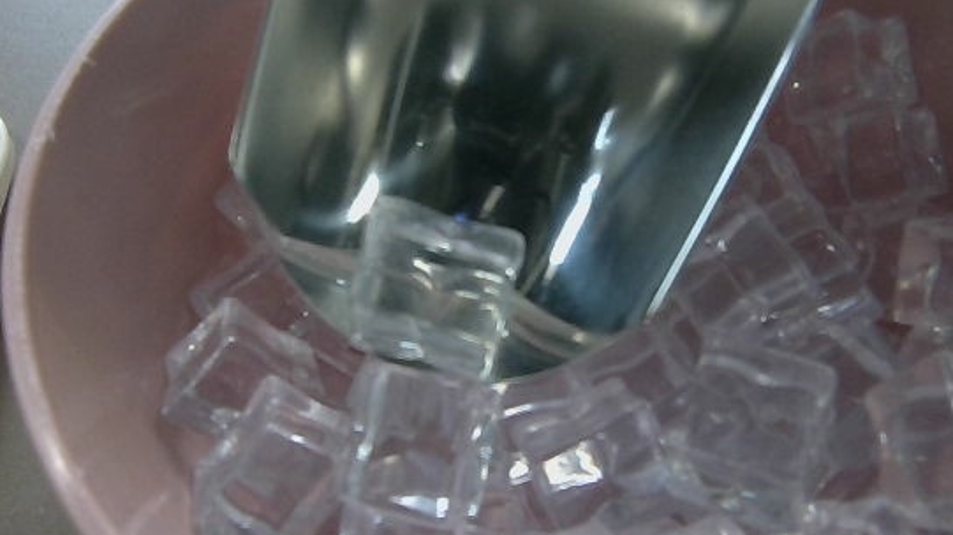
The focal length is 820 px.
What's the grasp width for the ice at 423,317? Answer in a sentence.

The breadth of the ice at 423,317 is about 1.3 inches.

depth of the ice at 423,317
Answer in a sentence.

Looking through the camera, the ice at 423,317 is about 6.6 inches away.

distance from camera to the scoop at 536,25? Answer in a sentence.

From the look of it, the scoop at 536,25 is 6.4 inches from the camera.

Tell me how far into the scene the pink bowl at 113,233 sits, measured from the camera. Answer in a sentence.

The depth at the pink bowl at 113,233 is 7.0 inches.

